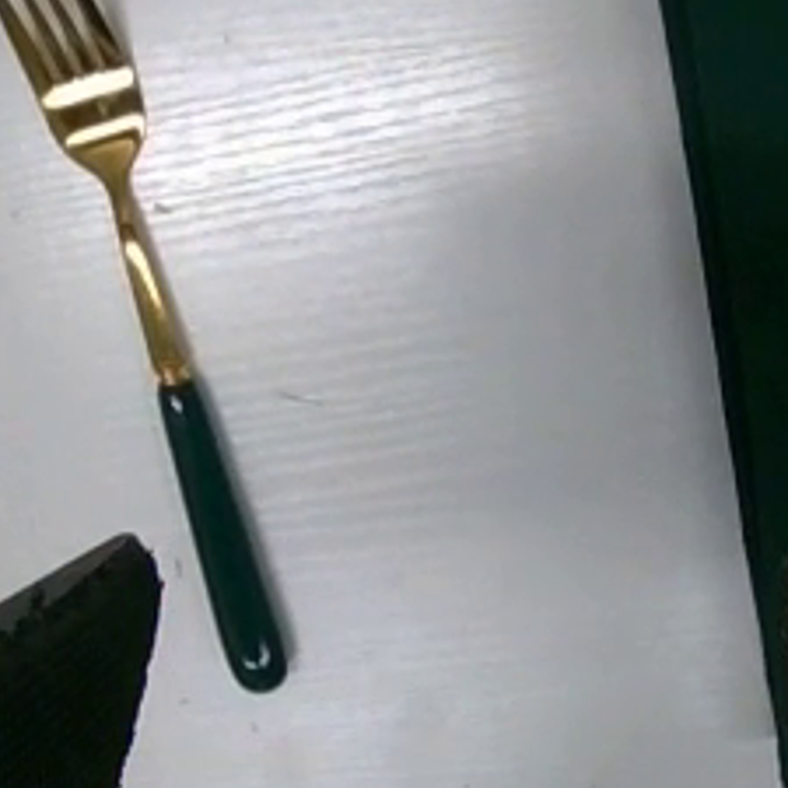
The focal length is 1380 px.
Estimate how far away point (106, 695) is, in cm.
13.6
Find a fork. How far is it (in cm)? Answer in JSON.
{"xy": [71, 57], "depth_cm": 32.5}
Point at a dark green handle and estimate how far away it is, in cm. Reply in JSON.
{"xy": [243, 611], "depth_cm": 34.9}
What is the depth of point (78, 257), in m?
0.338
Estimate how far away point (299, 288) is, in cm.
33.8
